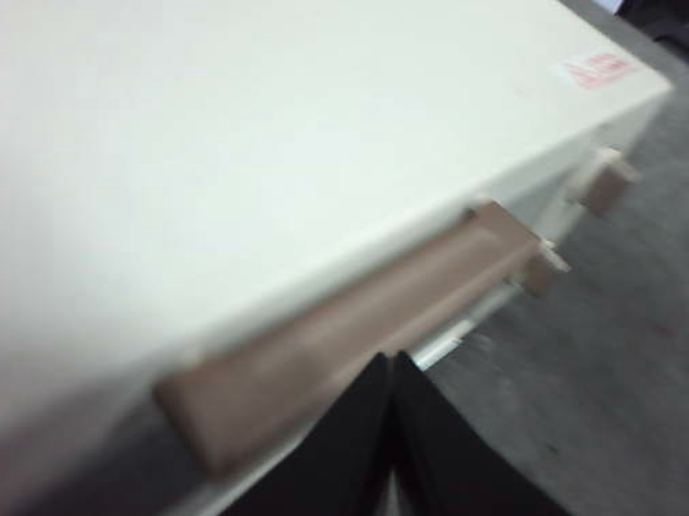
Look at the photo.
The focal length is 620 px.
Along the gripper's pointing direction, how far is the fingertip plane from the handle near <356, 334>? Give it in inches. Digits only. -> 1.8
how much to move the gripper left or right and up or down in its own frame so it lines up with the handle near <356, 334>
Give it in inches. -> left by 0.4 and down by 0.8
